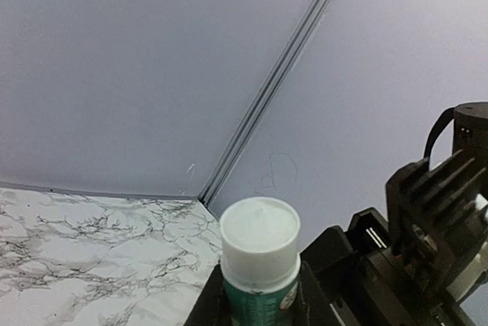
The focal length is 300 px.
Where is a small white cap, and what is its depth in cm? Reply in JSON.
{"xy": [258, 225], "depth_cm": 6.3}
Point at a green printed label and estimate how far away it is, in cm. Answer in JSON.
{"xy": [255, 310], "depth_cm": 6.6}
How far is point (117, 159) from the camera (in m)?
0.609
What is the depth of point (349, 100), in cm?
71.5
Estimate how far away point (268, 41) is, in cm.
77.0
